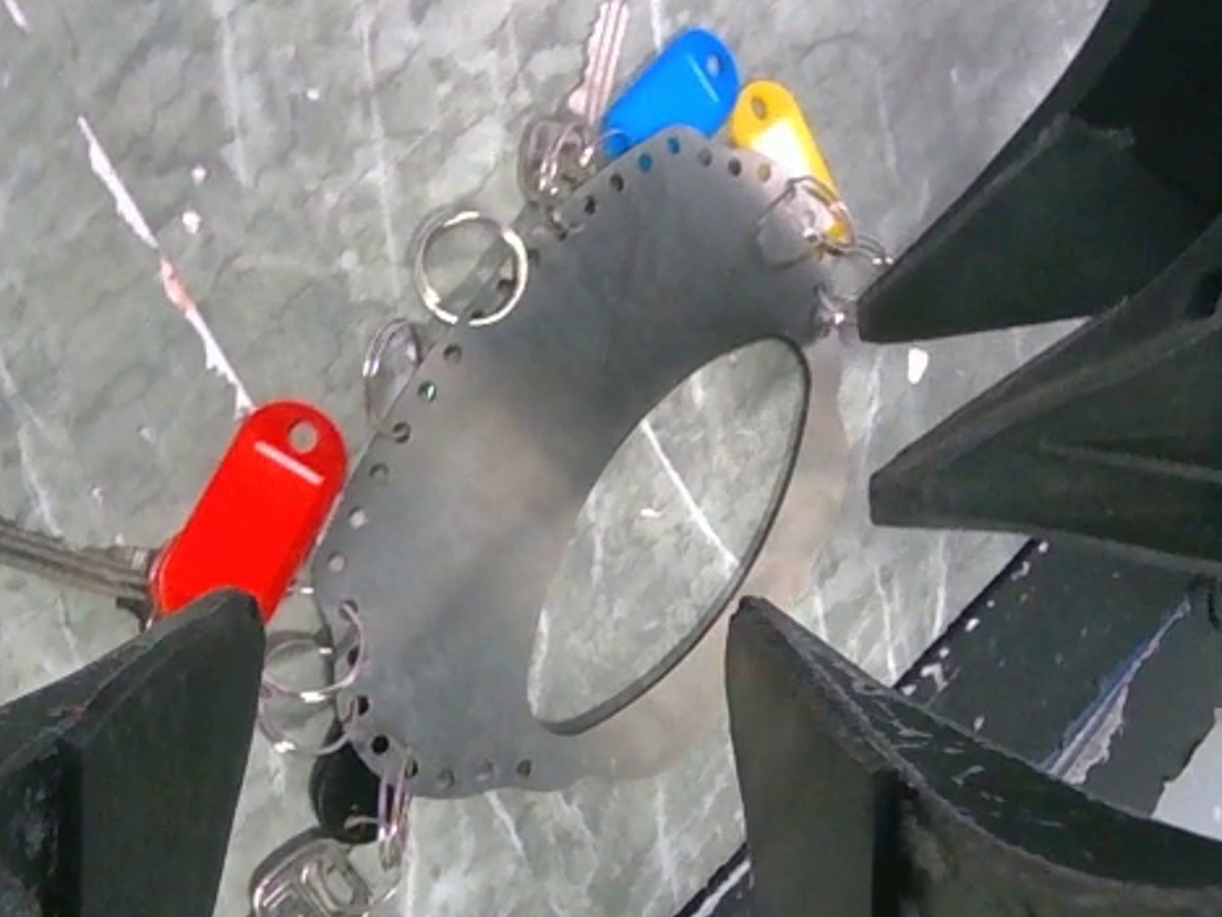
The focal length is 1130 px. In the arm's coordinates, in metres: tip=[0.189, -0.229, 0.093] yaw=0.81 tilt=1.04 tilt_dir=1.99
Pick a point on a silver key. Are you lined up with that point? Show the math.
Silver key: pixel (103, 570)
Where the gripper would land if lowered straight down: (283, 582)
Gap right in the image: about -0.032 m
Gap up in the image: about 0.003 m
Image right, in the arm's axes = (cos(yaw), sin(yaw)) = (cos(0.81), sin(0.81)) = (0.689, 0.724)
Image up, in the arm's axes = (-sin(yaw), cos(yaw)) = (-0.724, 0.689)
Move = gap right * image right + gap up * image up = -0.032 * (0.689, 0.724) + 0.003 * (-0.724, 0.689) = (-0.024, -0.021) m
Target = tip + move = (0.189, -0.229) + (-0.024, -0.021) = (0.165, -0.250) m
Distance to move = sqrt((-0.024)^2 + (-0.021)^2) = 0.032 m
Lined up (within 0.02 m)? 0.032 >= 0.02, so no
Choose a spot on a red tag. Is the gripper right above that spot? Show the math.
Red tag: pixel (249, 536)
Where the gripper would land if lowered straight down: (283, 582)
Gap right in the image: about -0.008 m
Gap up in the image: about 0.009 m
Image right, in the arm's axes = (cos(yaw), sin(yaw)) = (cos(0.81), sin(0.81)) = (0.689, 0.724)
Image up, in the arm's axes = (-sin(yaw), cos(yaw)) = (-0.724, 0.689)
Move = gap right * image right + gap up * image up = -0.008 * (0.689, 0.724) + 0.009 * (-0.724, 0.689) = (-0.012, 0.000) m
Target = tip + move = (0.189, -0.229) + (-0.012, 0.000) = (0.177, -0.229) m
Distance to move = sqrt((-0.012)^2 + 0.000^2) = 0.012 m
Lined up (within 0.02 m)? 0.012 < 0.02, so yes
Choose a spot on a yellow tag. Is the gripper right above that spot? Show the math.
Yellow tag: pixel (763, 126)
Where the gripper would land if lowered straight down: (283, 582)
Gap right in the image: about 0.121 m
Gap up in the image: about 0.111 m
Image right, in the arm's axes = (cos(yaw), sin(yaw)) = (cos(0.81), sin(0.81)) = (0.689, 0.724)
Image up, in the arm's axes = (-sin(yaw), cos(yaw)) = (-0.724, 0.689)
Move = gap right * image right + gap up * image up = 0.121 * (0.689, 0.724) + 0.111 * (-0.724, 0.689) = (0.003, 0.164) m
Target = tip + move = (0.189, -0.229) + (0.003, 0.164) = (0.192, -0.065) m
Distance to move = sqrt(0.003^2 + 0.164^2) = 0.164 m
Lined up (within 0.02 m)? 0.164 >= 0.02, so no
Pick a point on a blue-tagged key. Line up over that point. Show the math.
Blue-tagged key: pixel (680, 92)
Where the gripper would land if lowered straight down: (283, 582)
Gap right in the image: about 0.092 m
Gap up in the image: about 0.112 m
Image right, in the arm's axes = (cos(yaw), sin(yaw)) = (cos(0.81), sin(0.81)) = (0.689, 0.724)
Image up, in the arm's axes = (-sin(yaw), cos(yaw)) = (-0.724, 0.689)
Move = gap right * image right + gap up * image up = 0.092 * (0.689, 0.724) + 0.112 * (-0.724, 0.689) = (-0.018, 0.144) m
Target = tip + move = (0.189, -0.229) + (-0.018, 0.144) = (0.171, -0.085) m
Distance to move = sqrt((-0.018)^2 + 0.144^2) = 0.145 m
Lined up to begin with (within 0.02 m)? 0.145 >= 0.02, so no
